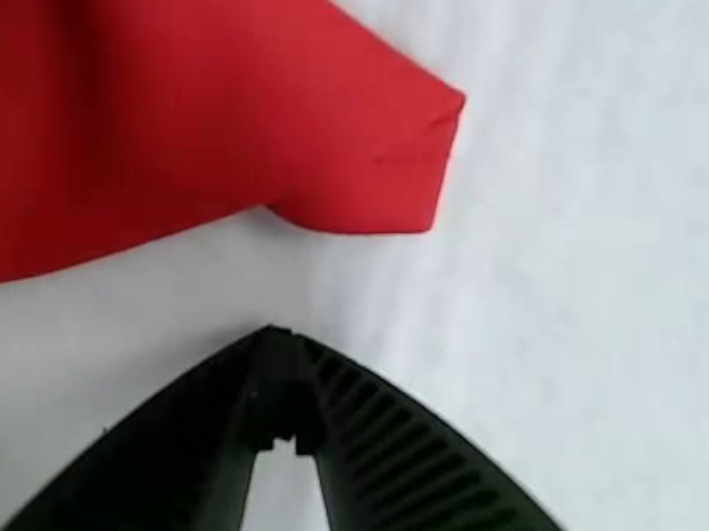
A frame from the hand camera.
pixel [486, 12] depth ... 0.117 m
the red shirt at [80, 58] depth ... 0.113 m
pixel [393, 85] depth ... 0.119 m
